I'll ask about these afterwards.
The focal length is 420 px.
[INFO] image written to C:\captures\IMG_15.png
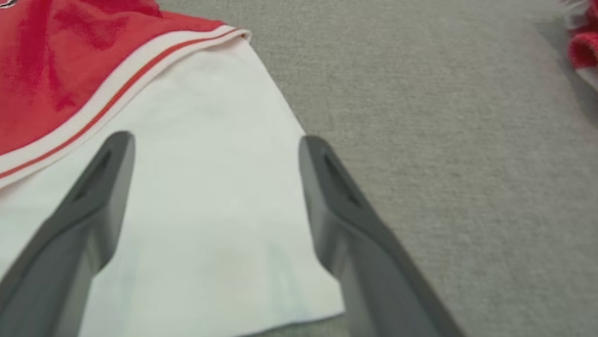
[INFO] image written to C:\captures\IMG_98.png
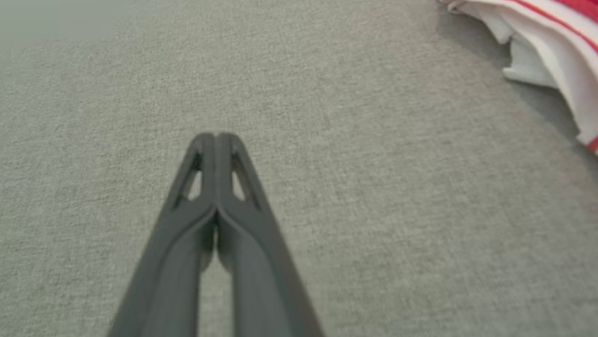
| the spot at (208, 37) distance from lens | 27.4 cm. |
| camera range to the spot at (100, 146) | 21.1 cm. |
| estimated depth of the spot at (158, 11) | 32.9 cm. |
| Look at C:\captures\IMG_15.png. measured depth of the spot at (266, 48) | 21.4 cm. |
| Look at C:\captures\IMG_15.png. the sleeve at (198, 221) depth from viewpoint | 14.0 cm. |
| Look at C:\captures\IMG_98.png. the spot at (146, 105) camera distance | 22.9 cm. |
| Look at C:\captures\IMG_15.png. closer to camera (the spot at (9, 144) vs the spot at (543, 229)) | The spot at (9, 144). |
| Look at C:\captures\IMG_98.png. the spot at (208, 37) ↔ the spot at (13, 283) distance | 18.6 cm. |
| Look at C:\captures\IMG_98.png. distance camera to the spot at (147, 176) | 19.3 cm. |
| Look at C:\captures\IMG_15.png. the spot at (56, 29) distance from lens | 16.3 cm. |
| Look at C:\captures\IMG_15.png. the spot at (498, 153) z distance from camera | 18.5 cm. |
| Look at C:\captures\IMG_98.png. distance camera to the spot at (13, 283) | 16.4 cm. |
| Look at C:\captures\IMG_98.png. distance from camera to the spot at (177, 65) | 25.4 cm. |
